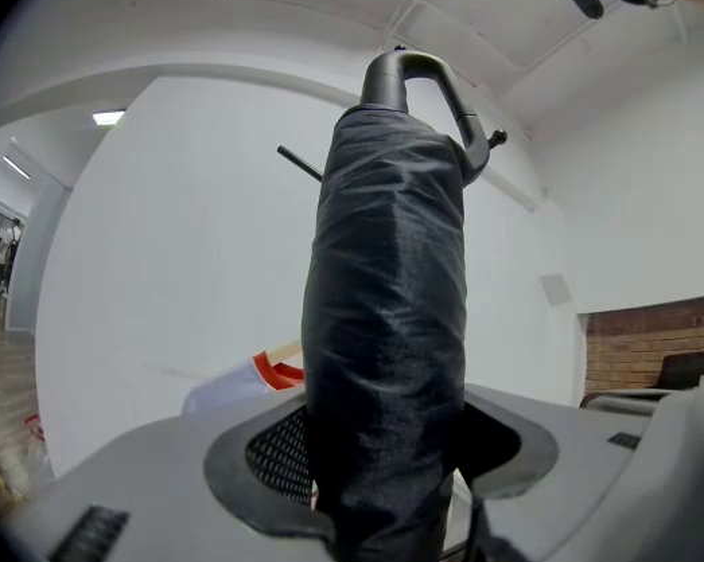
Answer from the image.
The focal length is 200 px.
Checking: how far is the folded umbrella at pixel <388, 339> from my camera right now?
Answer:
6.4 cm.
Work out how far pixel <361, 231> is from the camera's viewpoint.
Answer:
7.3 cm.
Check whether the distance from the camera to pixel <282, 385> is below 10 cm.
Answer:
No.
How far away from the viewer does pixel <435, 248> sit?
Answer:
7.1 cm.
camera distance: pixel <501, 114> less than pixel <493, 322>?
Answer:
No.
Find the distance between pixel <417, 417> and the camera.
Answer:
6.2 cm.
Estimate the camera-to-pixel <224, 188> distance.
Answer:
58.1 cm.
